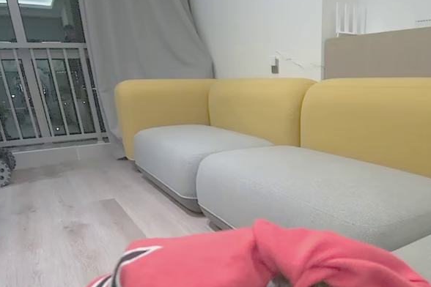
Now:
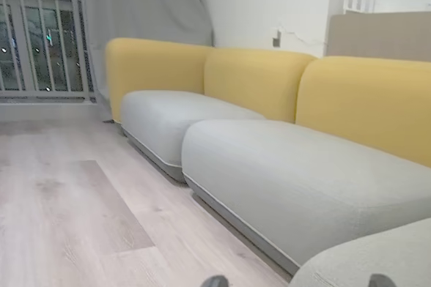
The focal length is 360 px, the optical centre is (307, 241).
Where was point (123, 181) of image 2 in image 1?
[143, 217]
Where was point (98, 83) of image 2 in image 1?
[109, 124]
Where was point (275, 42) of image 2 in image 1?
[273, 69]
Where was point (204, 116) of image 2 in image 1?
[214, 148]
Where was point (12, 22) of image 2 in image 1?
[24, 74]
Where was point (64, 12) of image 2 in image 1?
[72, 60]
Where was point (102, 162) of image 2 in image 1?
[121, 199]
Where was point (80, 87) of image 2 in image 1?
[92, 128]
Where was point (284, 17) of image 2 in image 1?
[280, 45]
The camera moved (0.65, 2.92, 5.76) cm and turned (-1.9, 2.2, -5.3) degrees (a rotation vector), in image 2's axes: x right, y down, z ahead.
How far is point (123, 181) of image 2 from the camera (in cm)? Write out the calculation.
In image 1: (143, 217)
Lens distortion: small
Corrected for the turn = (143, 217) rotated by (1.9, -2.2, 5.3) degrees = (129, 188)
Parallax in y = 188 - 181 = 7 px, too small to triangulate
Depth by eye ~ 182.1 cm
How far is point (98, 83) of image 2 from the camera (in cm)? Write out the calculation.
In image 1: (109, 124)
Lens distortion: small
Corrected for the turn = (109, 124) rotated by (1.9, -2.2, 5.3) degrees = (101, 89)
Parallax in y = 89 - 83 = 6 px, too small to triangulate
Depth by eye ~ 310.9 cm
